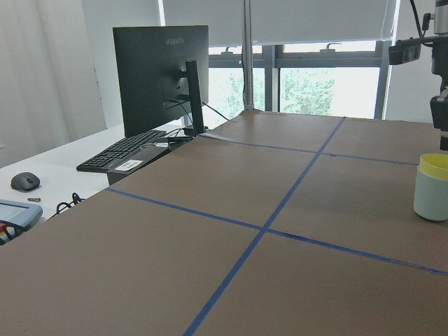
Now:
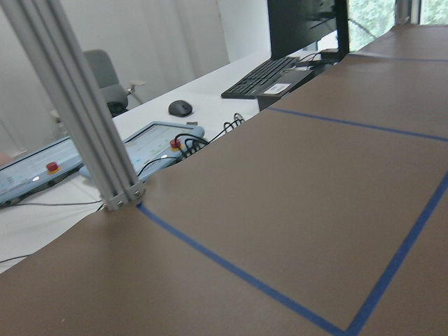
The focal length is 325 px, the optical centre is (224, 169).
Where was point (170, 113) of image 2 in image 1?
[12, 186]
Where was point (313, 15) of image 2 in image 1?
[170, 97]
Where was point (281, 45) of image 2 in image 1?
[134, 124]
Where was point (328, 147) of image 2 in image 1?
[150, 234]
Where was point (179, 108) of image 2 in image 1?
[23, 182]
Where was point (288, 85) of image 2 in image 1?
[140, 161]
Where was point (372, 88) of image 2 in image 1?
[208, 171]
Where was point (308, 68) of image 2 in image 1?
[167, 144]
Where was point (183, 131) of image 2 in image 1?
[16, 210]
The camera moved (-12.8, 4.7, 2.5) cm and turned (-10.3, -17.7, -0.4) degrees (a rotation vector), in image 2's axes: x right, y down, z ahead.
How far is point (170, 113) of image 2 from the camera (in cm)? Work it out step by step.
In image 1: (12, 186)
Lens distortion: small
With the camera's turn undone = (12, 186) rotated by (10.3, 17.7, 0.4) degrees = (134, 128)
Disparity in x = 134 - 170 = -36 px
Pixels from centre = 134 - 224 = -90 px
Depth = (focal length * move right - pixels from centre * move ahead) / disparity = (325 * (-12.8) - (-90) * 2.5) / (-36) = (-4160 - (-225)) / (-36) = -3935 / (-36) = 109.3 cm
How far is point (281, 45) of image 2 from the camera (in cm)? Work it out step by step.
In image 1: (134, 124)
Lens distortion: small
With the camera's turn undone = (134, 124) rotated by (10.3, 17.7, 0.4) degrees = (236, 64)
Disparity in x = 236 - 281 = -45 px
Pixels from centre = 236 - 224 = 12 px
Depth = (focal length * move right - pixels from centre * move ahead) / disparity = (325 * (-12.8) - 12 * 2.5) / (-45) = (-4160 - 30) / (-45) = -4190 / (-45) = 93.1 cm
